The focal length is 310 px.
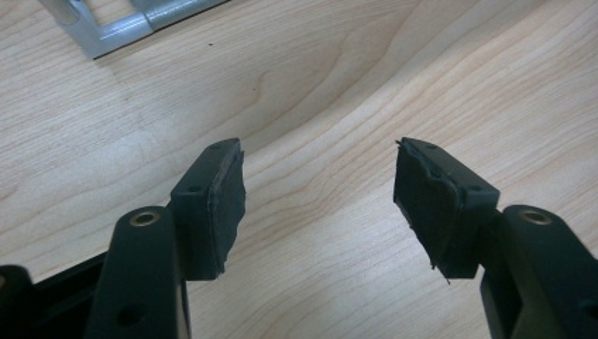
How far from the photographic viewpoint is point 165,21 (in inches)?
6.36

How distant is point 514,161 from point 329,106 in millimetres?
113

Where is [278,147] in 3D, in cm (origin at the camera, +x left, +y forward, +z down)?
(1.0, 16.3, -1.1)

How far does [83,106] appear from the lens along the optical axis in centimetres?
15.6

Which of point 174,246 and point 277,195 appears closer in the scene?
point 174,246

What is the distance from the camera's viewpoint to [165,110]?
0.526 ft

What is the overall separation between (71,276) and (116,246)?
0.014m

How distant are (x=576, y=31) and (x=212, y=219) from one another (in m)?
0.254

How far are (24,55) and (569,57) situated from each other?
0.316 meters

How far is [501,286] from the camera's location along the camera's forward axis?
7.0 cm

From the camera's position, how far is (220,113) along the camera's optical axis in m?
0.163

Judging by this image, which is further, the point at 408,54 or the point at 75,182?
the point at 408,54

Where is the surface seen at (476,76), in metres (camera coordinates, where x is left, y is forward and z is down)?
(-0.108, 0.183, -0.055)

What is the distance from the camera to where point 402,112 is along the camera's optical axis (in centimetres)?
17.4

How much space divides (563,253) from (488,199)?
0.018 m

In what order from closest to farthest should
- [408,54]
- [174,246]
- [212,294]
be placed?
[174,246] < [212,294] < [408,54]

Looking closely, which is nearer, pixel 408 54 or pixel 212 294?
pixel 212 294

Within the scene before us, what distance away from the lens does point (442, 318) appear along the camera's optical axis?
0.159 meters

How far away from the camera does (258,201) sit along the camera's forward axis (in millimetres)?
158

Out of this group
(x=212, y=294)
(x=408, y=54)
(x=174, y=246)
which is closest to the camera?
(x=174, y=246)

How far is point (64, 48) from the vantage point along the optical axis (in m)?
0.160

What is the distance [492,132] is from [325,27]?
0.116m

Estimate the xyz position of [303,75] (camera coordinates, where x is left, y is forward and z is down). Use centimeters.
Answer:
(-0.4, 17.1, -5.2)
